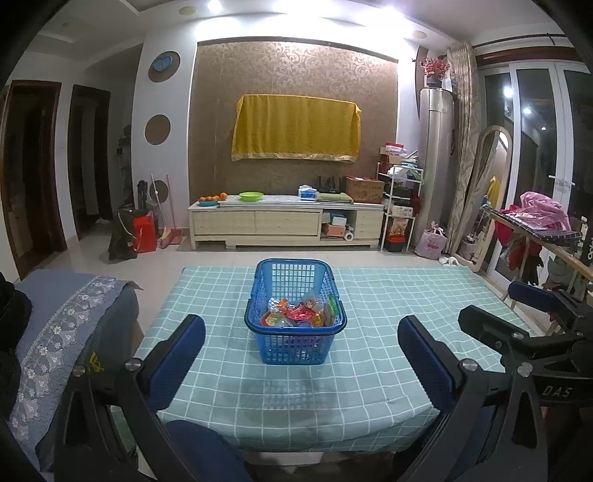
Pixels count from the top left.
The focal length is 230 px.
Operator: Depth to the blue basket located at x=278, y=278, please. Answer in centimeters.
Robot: 60.0 centimeters.
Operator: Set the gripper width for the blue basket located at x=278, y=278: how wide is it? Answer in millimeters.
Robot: 182 millimeters.
